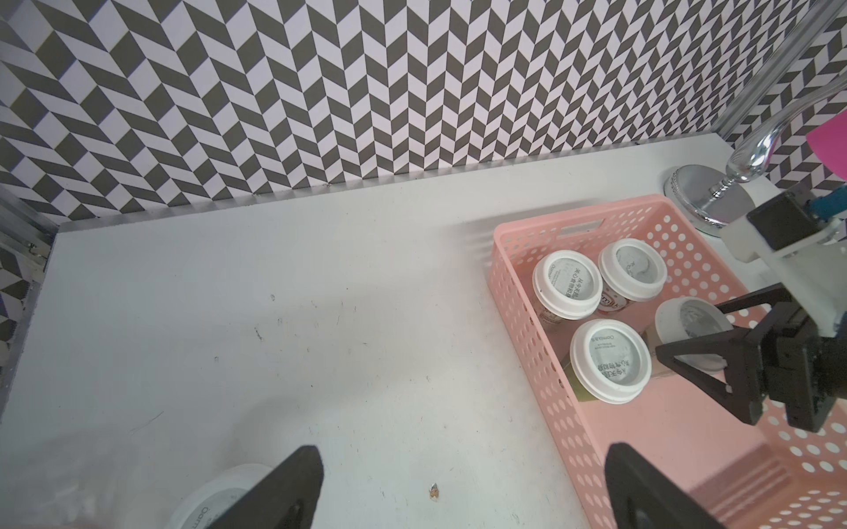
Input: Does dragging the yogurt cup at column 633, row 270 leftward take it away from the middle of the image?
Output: no
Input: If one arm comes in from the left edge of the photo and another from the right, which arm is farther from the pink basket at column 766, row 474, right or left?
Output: left
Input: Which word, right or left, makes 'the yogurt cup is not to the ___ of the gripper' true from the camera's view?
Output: left
